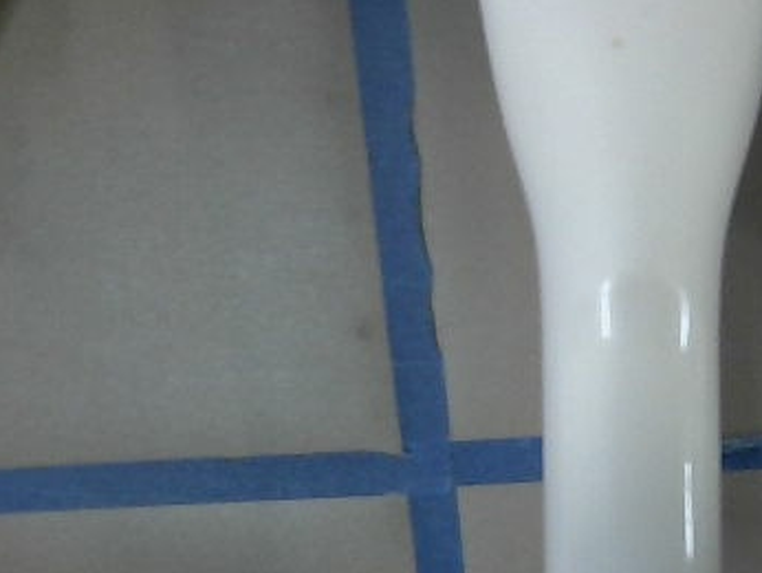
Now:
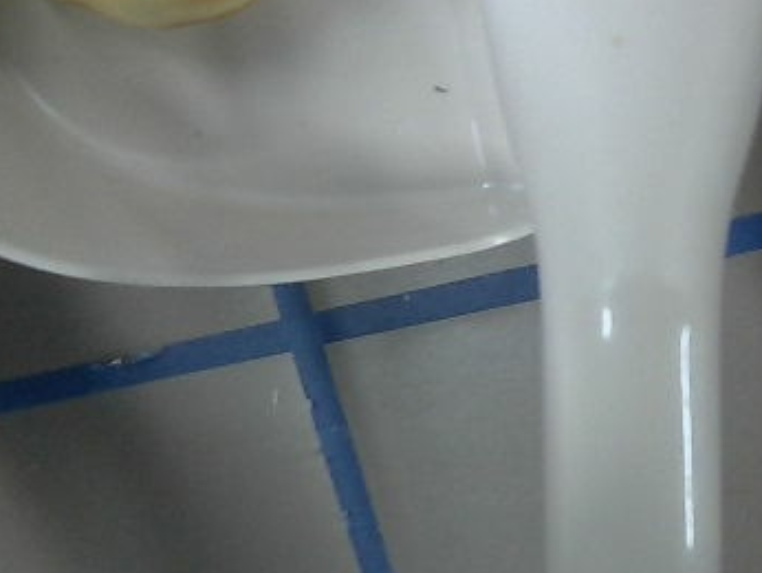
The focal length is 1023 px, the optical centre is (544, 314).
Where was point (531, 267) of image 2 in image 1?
out of view
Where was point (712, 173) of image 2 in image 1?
moved
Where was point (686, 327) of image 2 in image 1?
moved
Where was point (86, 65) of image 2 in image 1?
out of view
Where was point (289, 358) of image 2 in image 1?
out of view
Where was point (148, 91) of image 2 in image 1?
out of view
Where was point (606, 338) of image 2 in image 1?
moved
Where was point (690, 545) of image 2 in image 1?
moved
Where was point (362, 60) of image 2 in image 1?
out of view
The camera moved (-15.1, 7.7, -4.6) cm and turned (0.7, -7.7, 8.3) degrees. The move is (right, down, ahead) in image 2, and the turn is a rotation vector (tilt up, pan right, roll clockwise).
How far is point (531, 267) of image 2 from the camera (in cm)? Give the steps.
Same point in image 1: out of view, so can't triangulate
Estimated depth ≈ 27.5 cm
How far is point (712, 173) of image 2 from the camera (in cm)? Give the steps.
Same point in image 1: it moved, so can't triangulate
Estimated depth ≈ 13.2 cm
